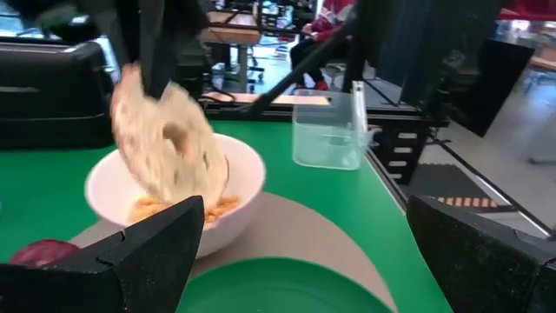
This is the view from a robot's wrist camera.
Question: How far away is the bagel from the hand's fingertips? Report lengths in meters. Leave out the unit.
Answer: 0.104

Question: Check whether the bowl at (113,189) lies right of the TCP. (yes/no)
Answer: no

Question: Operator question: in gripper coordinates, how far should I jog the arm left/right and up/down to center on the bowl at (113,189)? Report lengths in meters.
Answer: left by 0.197; down by 0.082

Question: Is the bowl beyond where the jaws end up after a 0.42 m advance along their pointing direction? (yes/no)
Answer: no

